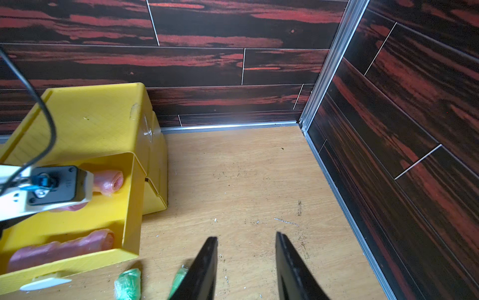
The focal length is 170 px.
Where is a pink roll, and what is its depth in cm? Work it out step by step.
Pixel: (107, 179)
Opposite edges: (108, 170), (108, 195)
Apparent span = 195 - 170 = 25 px
Real span: about 4.0 cm
Distance from the camera = focal length * real span / apparent span = 170 * 4.0 / 25 = 27.2 cm
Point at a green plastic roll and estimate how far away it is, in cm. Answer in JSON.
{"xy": [128, 282], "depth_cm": 31.7}
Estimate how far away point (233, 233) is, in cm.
41.9
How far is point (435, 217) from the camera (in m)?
0.312
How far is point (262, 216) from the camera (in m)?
0.452
